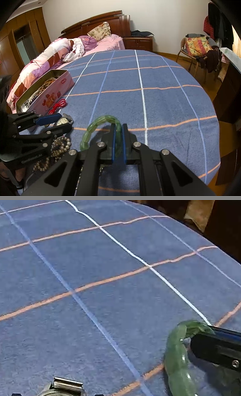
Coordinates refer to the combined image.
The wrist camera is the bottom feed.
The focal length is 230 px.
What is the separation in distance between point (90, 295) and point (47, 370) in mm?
76

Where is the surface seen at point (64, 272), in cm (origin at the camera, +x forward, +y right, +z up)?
(20.2, -4.9, 2.3)

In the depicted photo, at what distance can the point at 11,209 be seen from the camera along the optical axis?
0.28 m

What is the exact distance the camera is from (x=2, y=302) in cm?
16.0

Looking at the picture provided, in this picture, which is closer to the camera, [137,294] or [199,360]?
[199,360]

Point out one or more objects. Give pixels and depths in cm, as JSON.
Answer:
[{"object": "tabletop", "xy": [91, 263], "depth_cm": 22.0}]

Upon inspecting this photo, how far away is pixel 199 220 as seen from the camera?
7.103ft

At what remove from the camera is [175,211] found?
4.299ft

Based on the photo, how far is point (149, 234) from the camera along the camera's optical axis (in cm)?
29.6

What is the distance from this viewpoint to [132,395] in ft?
0.43

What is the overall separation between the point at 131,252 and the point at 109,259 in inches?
1.23

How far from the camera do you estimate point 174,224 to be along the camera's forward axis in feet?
1.11

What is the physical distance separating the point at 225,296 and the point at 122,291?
11.8cm

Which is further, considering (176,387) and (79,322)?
(79,322)

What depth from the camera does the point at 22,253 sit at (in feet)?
0.69

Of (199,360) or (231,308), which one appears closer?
(199,360)

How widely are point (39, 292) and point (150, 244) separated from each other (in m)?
0.15

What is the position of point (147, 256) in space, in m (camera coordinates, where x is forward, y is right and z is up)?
(0.253, 0.031, 0.046)
